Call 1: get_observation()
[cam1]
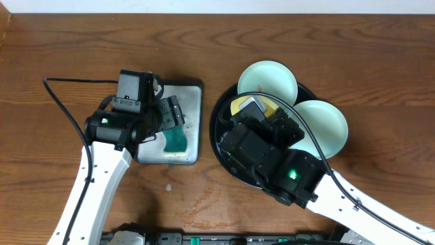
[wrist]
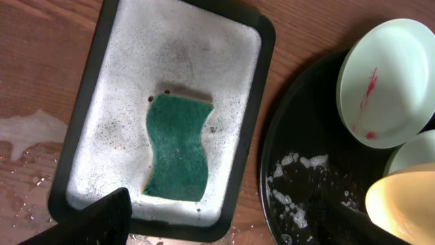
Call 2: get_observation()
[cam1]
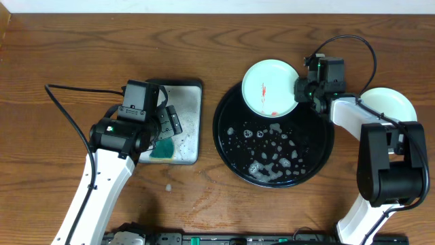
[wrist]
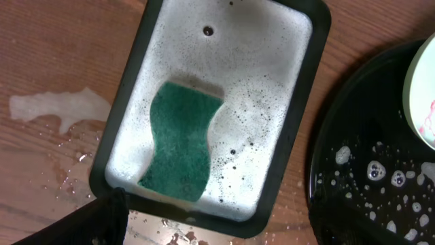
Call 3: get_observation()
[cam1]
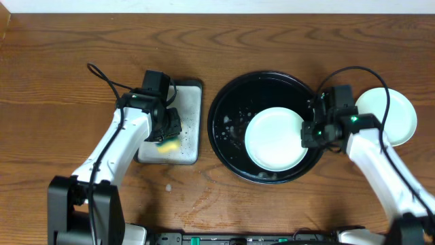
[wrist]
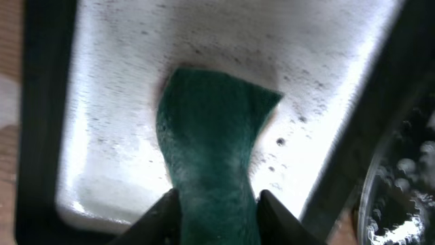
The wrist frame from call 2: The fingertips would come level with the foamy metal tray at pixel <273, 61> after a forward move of 19.2 cm.
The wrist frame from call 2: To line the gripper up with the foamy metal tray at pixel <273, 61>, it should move 6.3 cm to the right and 2.3 cm up.
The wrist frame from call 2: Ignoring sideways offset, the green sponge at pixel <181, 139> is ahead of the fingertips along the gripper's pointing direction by 14.1 cm.
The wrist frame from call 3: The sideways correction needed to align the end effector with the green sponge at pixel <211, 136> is 0.3 cm to the left.
